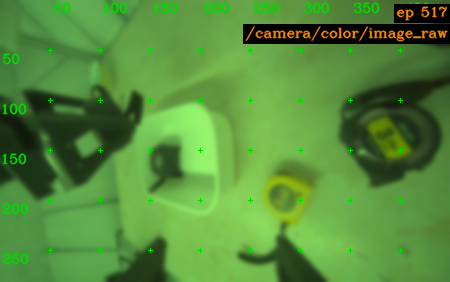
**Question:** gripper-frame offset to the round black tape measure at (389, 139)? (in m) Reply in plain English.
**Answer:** From the current fingertip position, the round black tape measure at (389, 139) is reached by moving 0.142 m right, 0.036 m up and 0.062 m forward.

